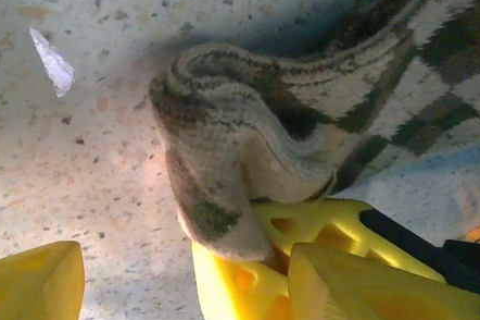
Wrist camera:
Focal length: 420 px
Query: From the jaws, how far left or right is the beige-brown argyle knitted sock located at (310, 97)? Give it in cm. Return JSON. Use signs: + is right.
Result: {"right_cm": 2.7}
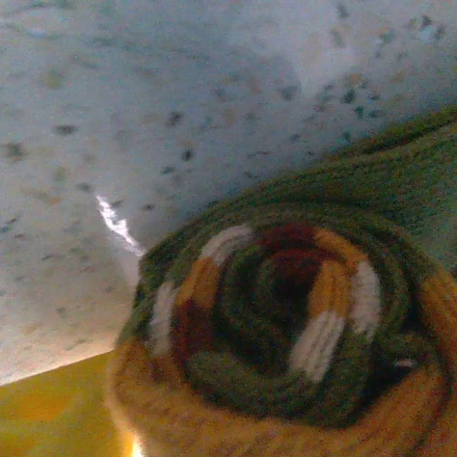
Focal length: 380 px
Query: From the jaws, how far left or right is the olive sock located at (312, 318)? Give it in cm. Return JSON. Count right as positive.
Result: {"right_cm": 1.2}
